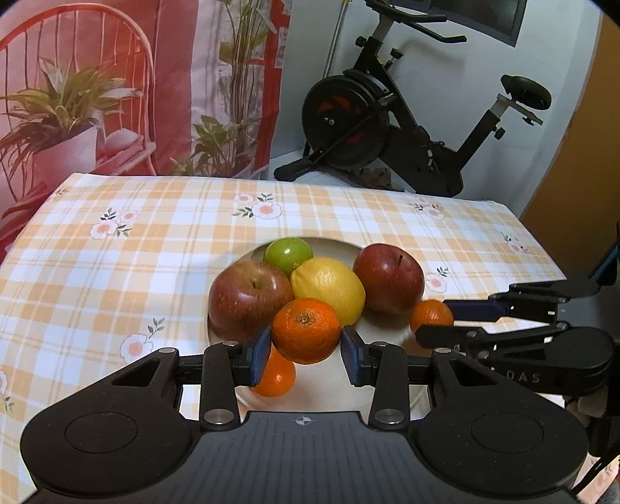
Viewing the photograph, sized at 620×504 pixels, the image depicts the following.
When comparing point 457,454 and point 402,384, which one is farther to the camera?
point 402,384

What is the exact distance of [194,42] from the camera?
0.473 metres

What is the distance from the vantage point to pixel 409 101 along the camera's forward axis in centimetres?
121.7

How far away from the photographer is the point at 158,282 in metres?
0.257

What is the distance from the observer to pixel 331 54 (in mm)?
1276

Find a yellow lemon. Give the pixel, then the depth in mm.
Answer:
(329, 287), 215 mm

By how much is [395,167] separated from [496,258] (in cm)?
95.7

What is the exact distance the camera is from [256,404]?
0.179 metres

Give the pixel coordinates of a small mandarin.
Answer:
[277, 378]

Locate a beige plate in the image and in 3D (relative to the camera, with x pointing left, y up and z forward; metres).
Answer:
(333, 392), at (-0.023, -0.101, 0.209)

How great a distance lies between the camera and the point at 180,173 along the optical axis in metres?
0.677

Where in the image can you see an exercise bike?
(407, 128)

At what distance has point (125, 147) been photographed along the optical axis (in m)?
0.481

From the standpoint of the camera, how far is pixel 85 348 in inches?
7.53

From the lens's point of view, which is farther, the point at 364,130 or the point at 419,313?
the point at 364,130

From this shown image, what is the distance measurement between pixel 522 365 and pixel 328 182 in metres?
1.369

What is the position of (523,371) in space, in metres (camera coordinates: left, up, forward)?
(-0.111, -0.055, 0.108)

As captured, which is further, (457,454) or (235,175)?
(235,175)

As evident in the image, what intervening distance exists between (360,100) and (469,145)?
1.629ft

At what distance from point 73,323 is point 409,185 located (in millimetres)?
1429

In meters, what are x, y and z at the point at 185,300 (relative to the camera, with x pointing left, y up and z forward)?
(0.109, -0.035, 0.249)
